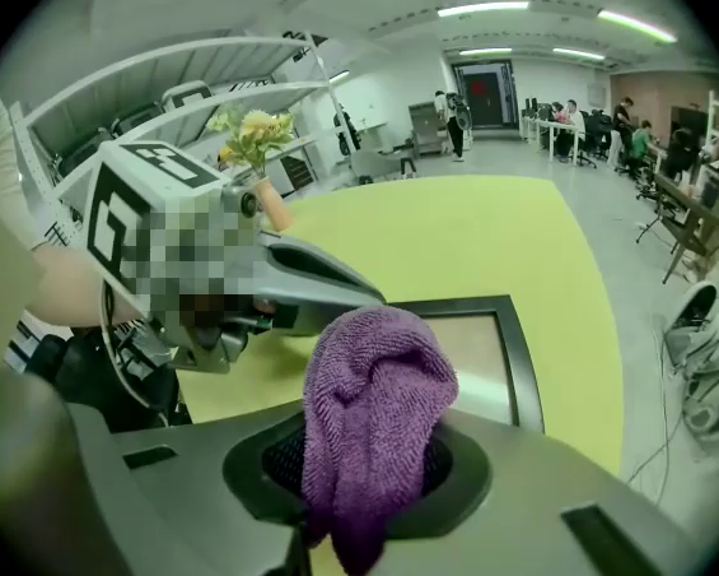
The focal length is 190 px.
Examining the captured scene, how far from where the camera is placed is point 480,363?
0.351 feet

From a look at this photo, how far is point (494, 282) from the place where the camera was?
16.0cm

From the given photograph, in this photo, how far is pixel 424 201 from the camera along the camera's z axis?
1.061ft

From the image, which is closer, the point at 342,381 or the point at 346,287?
the point at 342,381

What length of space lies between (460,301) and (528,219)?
0.644ft

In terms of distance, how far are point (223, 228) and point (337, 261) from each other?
87mm

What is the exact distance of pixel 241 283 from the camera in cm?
9.0

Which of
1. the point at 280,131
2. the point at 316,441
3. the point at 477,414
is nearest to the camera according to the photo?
the point at 316,441

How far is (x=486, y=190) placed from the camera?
0.30 m

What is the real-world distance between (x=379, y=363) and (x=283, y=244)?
11.6 cm

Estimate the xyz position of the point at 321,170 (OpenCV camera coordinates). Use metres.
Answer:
(-0.422, -1.315, 1.960)

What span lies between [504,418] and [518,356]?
0.129ft

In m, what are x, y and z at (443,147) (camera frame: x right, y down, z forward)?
(1.853, -3.164, 3.604)

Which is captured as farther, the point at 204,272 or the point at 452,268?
the point at 452,268

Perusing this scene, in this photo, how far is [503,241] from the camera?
0.19 m

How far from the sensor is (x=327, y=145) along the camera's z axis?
1917 mm

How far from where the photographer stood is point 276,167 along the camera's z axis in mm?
3533

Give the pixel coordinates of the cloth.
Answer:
(369, 404)
